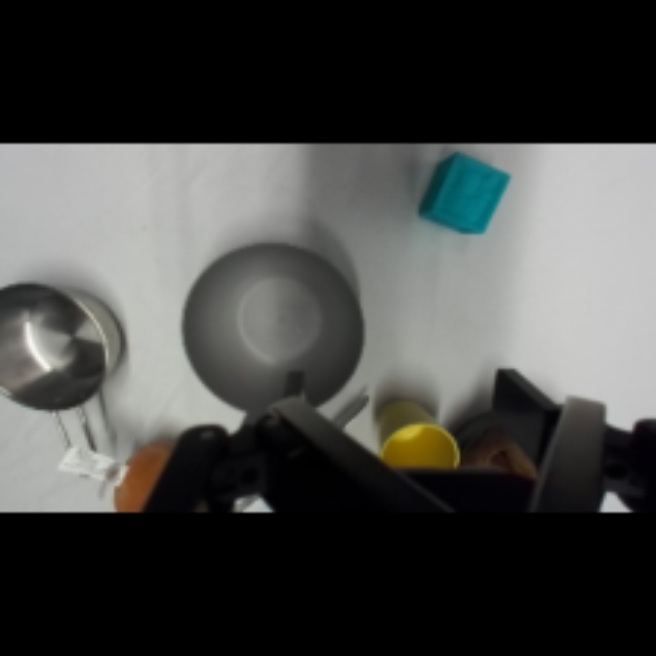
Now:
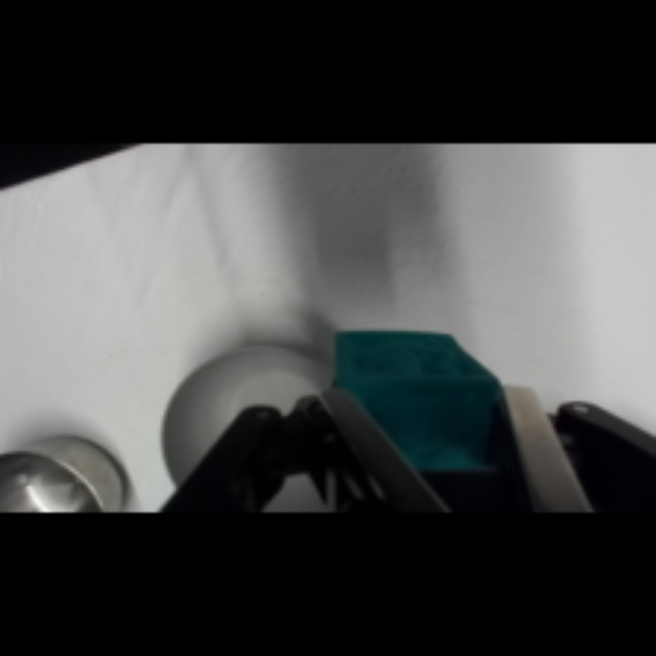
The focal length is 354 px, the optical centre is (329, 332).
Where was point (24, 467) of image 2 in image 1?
[33, 302]
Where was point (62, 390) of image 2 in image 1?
[88, 247]
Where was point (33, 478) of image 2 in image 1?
[35, 317]
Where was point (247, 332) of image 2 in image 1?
[273, 241]
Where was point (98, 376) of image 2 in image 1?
[126, 242]
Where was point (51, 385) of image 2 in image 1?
[78, 238]
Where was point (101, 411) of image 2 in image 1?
[119, 275]
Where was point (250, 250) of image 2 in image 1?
[297, 171]
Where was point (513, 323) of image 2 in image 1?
[485, 294]
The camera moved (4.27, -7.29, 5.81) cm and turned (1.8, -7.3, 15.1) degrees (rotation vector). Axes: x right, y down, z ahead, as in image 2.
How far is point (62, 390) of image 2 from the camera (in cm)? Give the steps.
Match in image 1: (88, 247)
Lens distortion: small
Without the rotation = (88, 247) rotated by (-1.8, 7.3, -15.1) degrees = (139, 319)
Disparity in x = 139 − 62 = 77 px
Pixels from centre = 139 − 329 = -190 px
Depth = (focal length × move right − pixels from centre × move ahead) / disparity = (354 × 4.27 − (-190) × 5.81) / 77 = (1511.58 − (-1103.9)) / 77 = 2615.48 / 77 = 34.0 cm
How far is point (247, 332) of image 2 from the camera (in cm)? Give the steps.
Match in image 1: (273, 241)
Lens distortion: small
Without the rotation = (273, 241) rotated by (-1.8, 7.3, -15.1) degrees = (299, 265)
Disparity in y = 265 − 332 = -67 px
Pixels from centre = 265 − 332 = -67 px
Depth = (focal length × move down − pixels from centre × move ahead) / disparity = (354 × (-7.29) − (-67) × 5.81) / (-67) = (-2580.66 − (-389.27)) / (-67) = -2191.39 / (-67) = 32.7 cm
